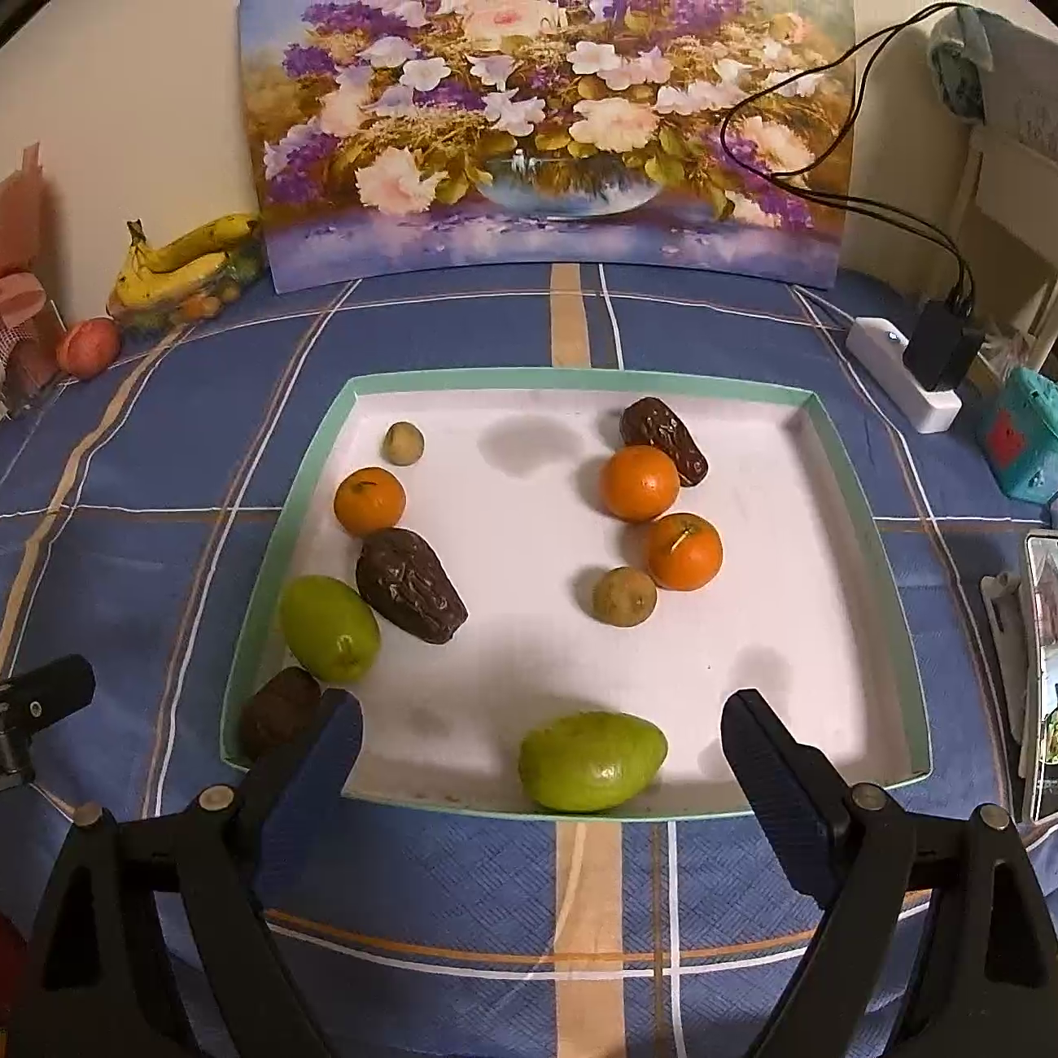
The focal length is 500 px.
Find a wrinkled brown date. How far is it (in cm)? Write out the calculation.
Position in the image: (402, 578)
Endpoints: (362, 546), (462, 623)
Size in the image = sqrt((462 - 362)**2 + (623 - 546)**2) = 126 px
Physical size ~ 5.4 cm
Depth = focal length * physical size / size in the image = 500 * 5.4 / 126 = 21.4 cm
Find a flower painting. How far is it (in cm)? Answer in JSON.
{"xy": [388, 155], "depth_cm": 32.7}
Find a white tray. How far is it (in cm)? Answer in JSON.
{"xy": [800, 618], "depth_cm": 21.3}
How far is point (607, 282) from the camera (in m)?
0.382
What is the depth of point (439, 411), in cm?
28.9
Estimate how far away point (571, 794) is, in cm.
15.2
